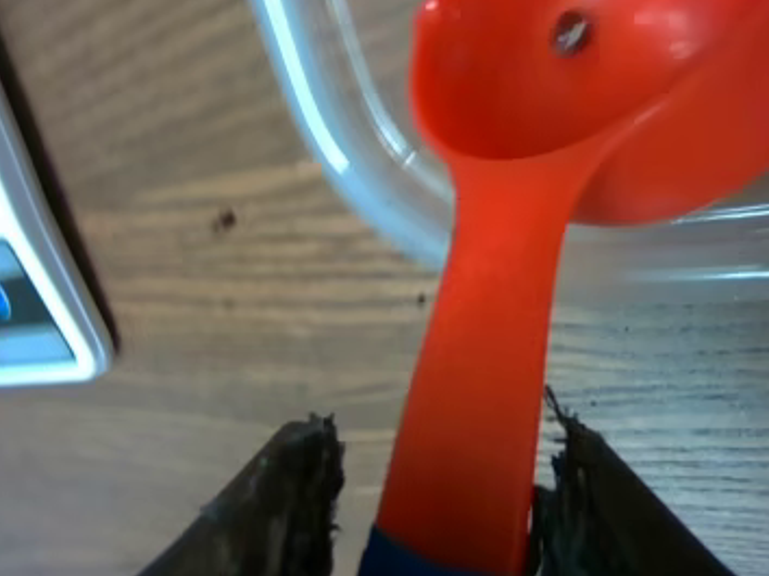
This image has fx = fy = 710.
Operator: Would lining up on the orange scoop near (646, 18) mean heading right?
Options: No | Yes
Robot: Yes
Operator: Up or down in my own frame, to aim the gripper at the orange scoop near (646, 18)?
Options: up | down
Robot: up
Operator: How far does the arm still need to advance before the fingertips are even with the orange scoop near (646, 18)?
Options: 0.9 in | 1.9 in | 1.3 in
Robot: 1.9 in
